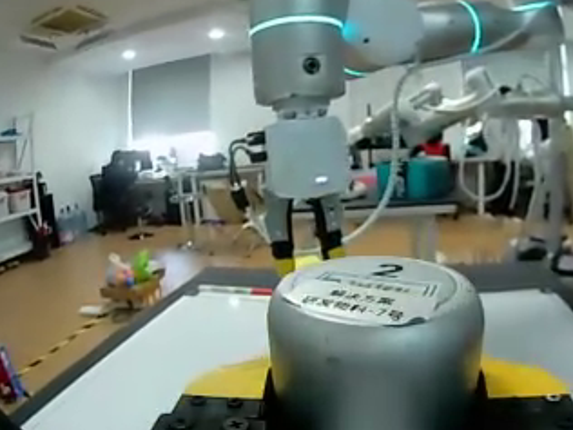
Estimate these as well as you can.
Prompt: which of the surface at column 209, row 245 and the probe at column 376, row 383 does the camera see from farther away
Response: the surface at column 209, row 245

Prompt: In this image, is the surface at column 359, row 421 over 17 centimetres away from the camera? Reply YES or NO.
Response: NO

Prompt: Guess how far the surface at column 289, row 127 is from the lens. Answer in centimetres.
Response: 37.3 centimetres

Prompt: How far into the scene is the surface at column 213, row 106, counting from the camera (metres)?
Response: 5.261 metres

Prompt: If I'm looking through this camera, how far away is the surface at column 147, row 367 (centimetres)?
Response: 41.3 centimetres

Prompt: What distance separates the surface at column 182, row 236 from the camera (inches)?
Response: 184.3 inches

